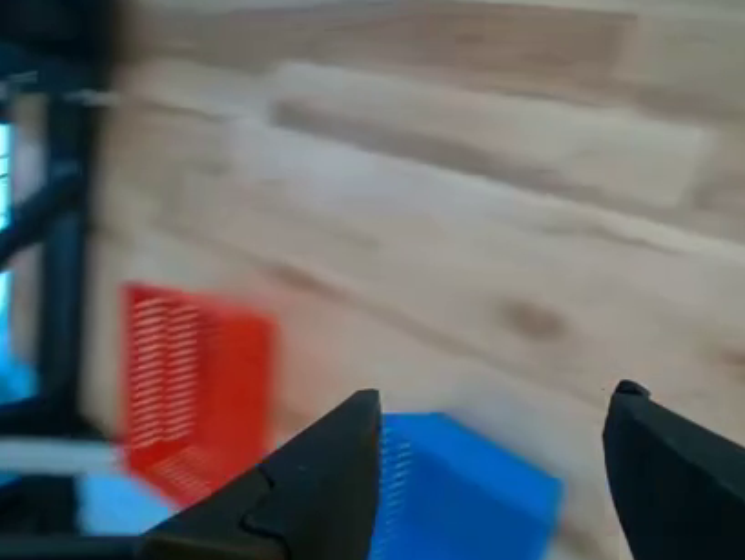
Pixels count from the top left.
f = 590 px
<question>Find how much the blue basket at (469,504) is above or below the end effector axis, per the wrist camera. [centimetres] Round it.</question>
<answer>17 cm down relative to the gripper axis.</answer>
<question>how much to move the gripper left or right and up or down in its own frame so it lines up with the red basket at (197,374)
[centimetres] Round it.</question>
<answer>It's 20 cm left and 15 cm down in the gripper's frame.</answer>
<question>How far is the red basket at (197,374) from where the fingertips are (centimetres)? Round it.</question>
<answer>Estimated at 40 cm.</answer>
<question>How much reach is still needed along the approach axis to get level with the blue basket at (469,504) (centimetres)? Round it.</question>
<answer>About 19 cm, forward only.</answer>
